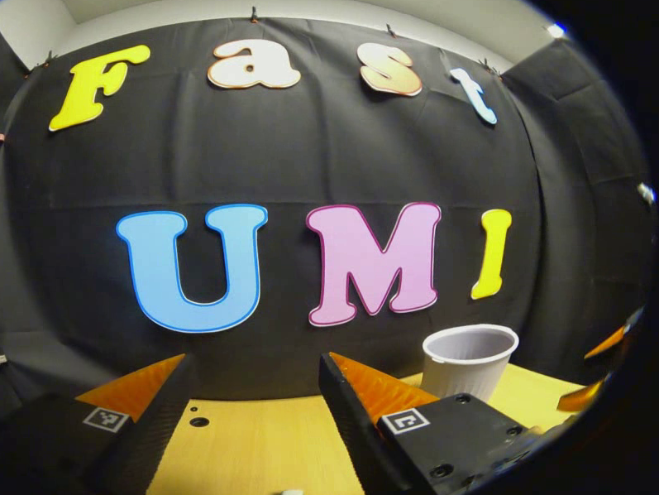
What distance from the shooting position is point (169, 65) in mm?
371

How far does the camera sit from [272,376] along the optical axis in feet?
1.698

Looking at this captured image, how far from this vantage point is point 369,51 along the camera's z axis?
51.6 centimetres

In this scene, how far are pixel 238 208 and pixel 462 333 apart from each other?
1.978ft

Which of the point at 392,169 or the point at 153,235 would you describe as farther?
the point at 392,169

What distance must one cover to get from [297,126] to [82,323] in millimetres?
674

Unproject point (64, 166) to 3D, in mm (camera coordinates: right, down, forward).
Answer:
(-532, -193, 314)

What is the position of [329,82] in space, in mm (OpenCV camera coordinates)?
(28, -412, 487)

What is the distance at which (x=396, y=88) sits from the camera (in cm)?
54.4

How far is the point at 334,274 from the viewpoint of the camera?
0.512 meters

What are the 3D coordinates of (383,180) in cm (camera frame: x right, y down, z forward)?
(12.0, -15.7, 54.0)

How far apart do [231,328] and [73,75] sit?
0.825 metres

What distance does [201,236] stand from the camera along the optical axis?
43.6 cm

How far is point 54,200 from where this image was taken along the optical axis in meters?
0.314

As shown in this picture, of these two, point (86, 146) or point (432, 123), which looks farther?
point (432, 123)

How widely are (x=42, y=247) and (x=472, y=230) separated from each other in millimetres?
1040

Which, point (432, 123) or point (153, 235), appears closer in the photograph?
point (153, 235)

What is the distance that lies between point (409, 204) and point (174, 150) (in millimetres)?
501

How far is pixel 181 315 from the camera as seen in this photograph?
0.433 meters

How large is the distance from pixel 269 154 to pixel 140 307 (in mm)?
433

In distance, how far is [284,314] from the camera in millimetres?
505
